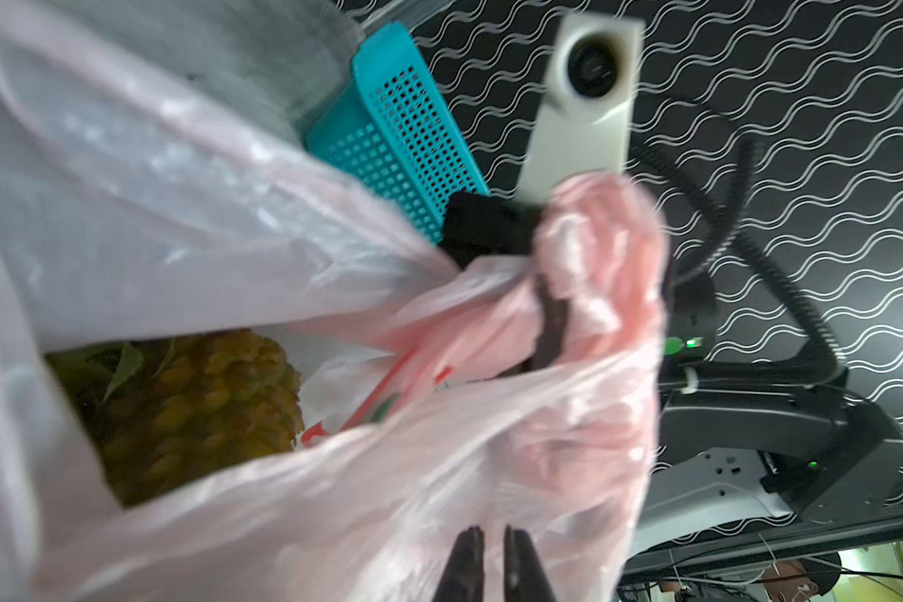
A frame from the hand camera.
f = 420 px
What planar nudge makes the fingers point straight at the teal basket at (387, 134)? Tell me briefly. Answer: That's 0.107 metres left and 0.051 metres up.
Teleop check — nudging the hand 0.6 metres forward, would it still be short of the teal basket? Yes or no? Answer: No.
